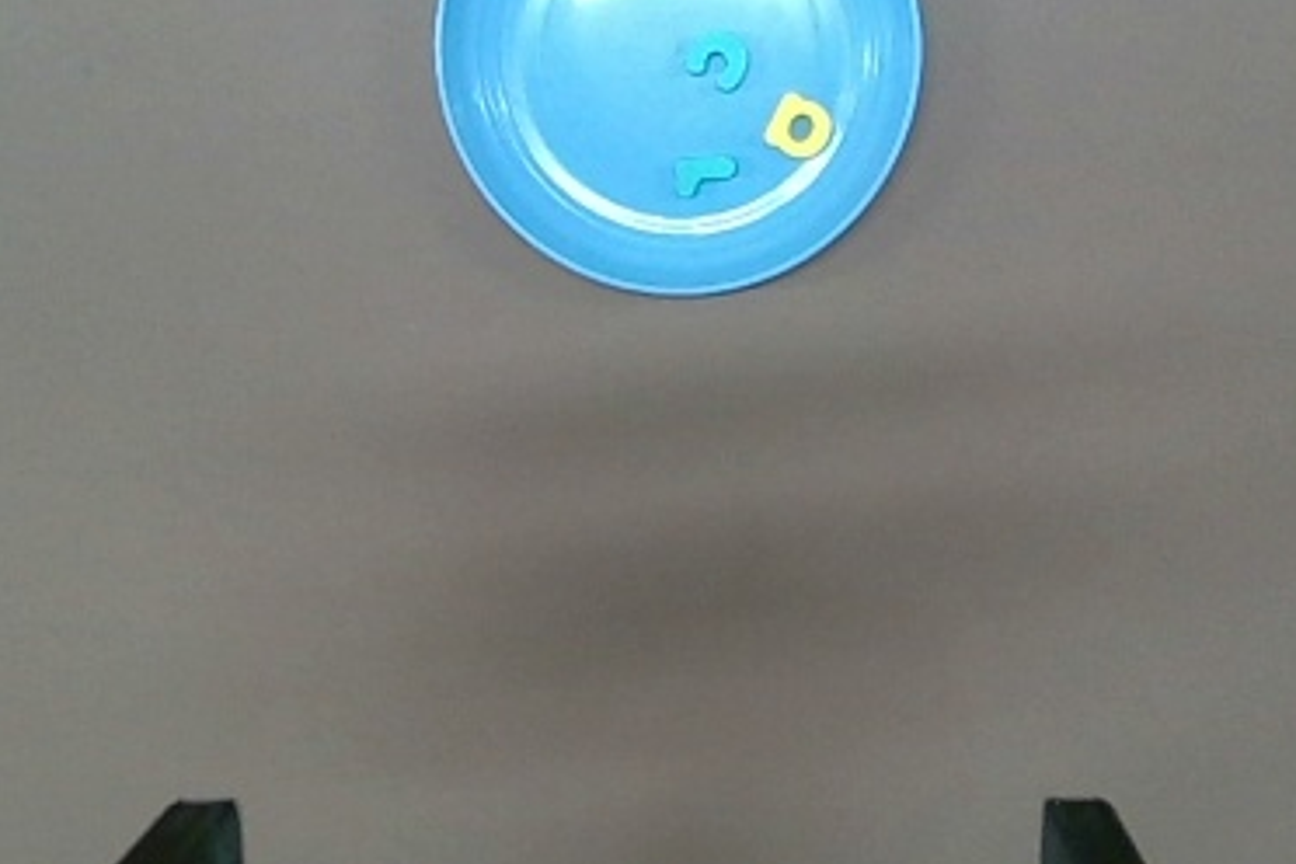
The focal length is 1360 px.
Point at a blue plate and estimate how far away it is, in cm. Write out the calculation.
Location: (587, 60)
Edges: (433, 48), (924, 48)
Apparent size = 924 − 433 = 491 px
Actual size ≈ 19.9 cm
Depth = focal length × actual size / apparent size = 1360 × 19.9 / 491 = 55.1 cm
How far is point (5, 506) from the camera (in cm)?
61.4
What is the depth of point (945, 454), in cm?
60.3
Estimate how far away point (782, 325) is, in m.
0.593
